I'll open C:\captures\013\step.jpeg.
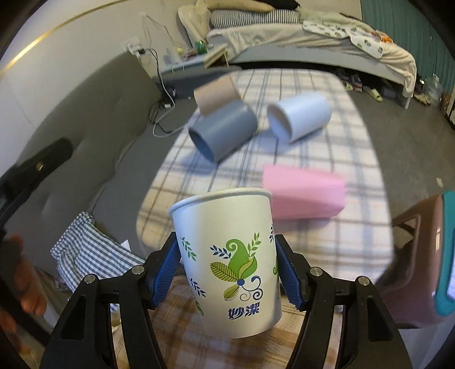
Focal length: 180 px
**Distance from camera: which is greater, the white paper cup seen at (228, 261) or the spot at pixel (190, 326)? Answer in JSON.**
{"estimate": "spot at pixel (190, 326)"}

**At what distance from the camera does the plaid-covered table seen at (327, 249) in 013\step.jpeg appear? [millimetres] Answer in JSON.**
{"estimate_mm": 175}

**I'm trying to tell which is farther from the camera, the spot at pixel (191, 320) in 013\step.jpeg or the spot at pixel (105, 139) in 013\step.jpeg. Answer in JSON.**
{"estimate": "spot at pixel (105, 139) in 013\\step.jpeg"}

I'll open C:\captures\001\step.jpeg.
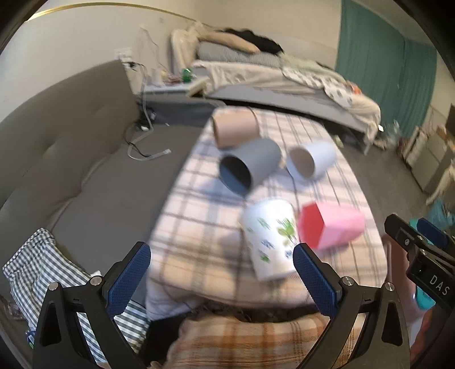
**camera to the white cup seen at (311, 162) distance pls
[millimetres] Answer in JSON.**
{"estimate_mm": 274}

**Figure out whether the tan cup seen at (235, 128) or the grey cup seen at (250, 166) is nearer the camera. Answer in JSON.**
{"estimate": "grey cup"}

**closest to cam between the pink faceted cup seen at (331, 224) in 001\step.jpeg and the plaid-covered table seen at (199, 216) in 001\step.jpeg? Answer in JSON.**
{"estimate": "pink faceted cup"}

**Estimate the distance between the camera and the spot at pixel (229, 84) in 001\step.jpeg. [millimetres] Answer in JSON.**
{"estimate_mm": 1343}

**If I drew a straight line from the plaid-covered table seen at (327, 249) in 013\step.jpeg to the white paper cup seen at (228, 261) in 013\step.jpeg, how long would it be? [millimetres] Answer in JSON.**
{"estimate_mm": 158}

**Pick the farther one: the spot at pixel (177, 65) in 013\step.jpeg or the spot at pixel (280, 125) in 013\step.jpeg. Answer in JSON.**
{"estimate": "spot at pixel (177, 65) in 013\\step.jpeg"}

